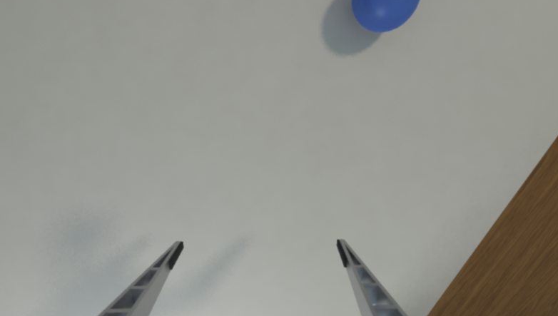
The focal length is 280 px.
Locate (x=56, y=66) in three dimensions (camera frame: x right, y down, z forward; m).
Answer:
(-0.170, -0.069, 0.215)

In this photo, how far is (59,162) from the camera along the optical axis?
23.8 centimetres

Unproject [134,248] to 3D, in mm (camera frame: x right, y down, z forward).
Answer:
(-138, 86, 266)

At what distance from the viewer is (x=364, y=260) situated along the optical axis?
0.901 feet

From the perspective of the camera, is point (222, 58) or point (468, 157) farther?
point (468, 157)

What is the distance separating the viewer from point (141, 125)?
9.04 inches

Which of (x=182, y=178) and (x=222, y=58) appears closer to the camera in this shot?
(x=222, y=58)

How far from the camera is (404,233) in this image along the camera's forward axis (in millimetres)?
266

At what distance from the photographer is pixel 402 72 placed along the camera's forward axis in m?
0.221

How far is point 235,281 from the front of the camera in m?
0.280

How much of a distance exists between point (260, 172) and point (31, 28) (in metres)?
0.200

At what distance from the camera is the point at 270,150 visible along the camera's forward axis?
0.238 m

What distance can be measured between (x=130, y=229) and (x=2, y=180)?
4.45 inches

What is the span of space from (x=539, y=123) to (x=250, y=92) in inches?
9.53

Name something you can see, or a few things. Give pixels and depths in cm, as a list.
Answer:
- ball [384,8]: 17.1 cm

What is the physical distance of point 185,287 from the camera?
28.1cm

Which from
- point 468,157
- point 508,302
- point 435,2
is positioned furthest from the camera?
point 508,302
